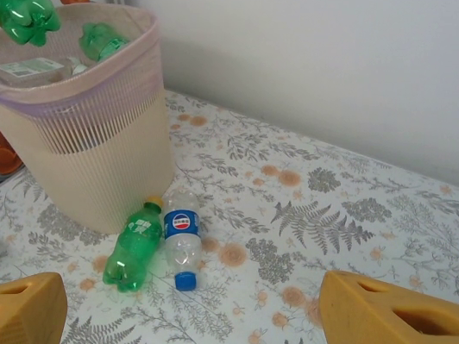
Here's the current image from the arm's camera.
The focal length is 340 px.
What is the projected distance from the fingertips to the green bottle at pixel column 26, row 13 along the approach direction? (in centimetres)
29
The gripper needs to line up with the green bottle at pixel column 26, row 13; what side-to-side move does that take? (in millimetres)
left by 161
